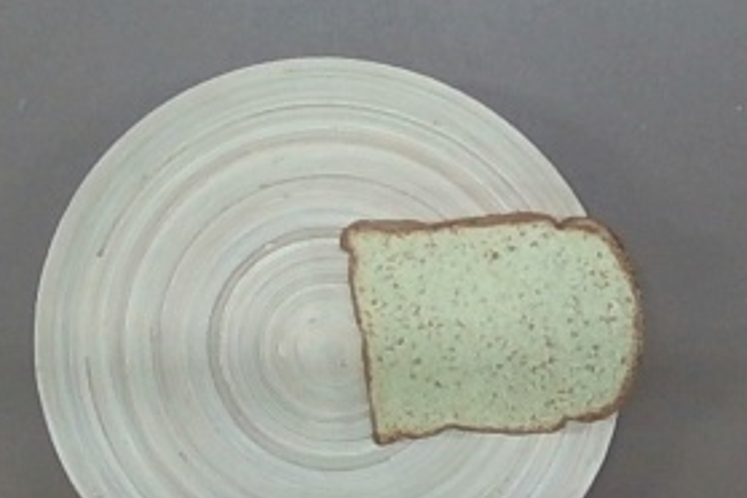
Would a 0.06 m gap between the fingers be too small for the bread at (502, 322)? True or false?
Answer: True
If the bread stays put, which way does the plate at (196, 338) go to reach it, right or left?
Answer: Right
